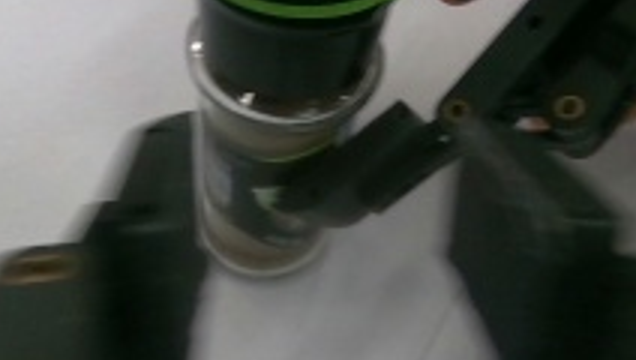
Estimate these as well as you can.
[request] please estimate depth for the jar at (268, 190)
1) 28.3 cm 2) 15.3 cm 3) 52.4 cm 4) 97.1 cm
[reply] 2
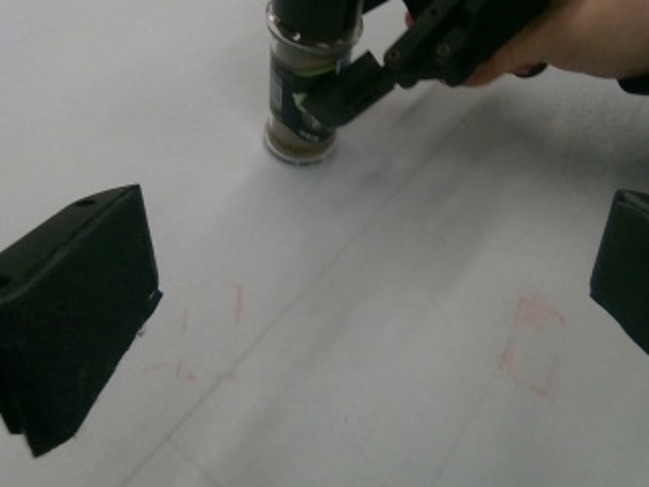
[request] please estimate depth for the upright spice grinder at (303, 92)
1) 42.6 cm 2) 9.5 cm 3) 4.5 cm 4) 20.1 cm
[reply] 4
